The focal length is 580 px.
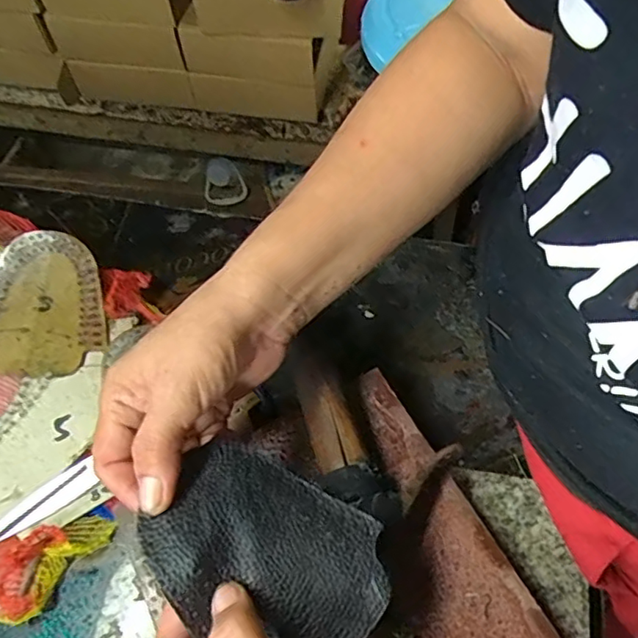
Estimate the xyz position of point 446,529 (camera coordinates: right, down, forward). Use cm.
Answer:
(7.2, 11.9, 31.8)

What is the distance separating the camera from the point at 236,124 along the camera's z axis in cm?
101.1

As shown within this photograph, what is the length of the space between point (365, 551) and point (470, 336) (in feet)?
0.691

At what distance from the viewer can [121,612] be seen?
0.329 m

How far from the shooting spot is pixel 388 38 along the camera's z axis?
2.425ft

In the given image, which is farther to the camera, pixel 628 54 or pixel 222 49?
pixel 222 49

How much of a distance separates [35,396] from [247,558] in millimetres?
211

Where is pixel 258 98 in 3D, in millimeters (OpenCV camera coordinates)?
(-95, -353, 944)

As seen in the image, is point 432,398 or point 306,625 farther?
point 432,398

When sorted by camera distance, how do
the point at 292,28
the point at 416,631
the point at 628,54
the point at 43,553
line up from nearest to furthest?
the point at 628,54 < the point at 416,631 < the point at 43,553 < the point at 292,28

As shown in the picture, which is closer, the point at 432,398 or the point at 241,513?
the point at 241,513

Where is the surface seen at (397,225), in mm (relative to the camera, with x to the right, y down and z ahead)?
(45, -52, 324)

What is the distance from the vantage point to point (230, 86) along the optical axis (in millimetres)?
931

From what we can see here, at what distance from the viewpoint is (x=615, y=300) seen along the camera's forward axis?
0.215 m

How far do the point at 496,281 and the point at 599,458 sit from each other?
11.2 centimetres

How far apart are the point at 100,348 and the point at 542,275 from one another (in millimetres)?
297

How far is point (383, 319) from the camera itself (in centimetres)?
44.0

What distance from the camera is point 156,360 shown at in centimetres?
27.3

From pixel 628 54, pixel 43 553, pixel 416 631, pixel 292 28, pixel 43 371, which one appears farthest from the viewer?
pixel 292 28

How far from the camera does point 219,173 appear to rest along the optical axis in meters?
1.199

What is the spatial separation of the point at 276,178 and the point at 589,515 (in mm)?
951

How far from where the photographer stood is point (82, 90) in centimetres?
103.6

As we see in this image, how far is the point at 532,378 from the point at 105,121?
3.335ft
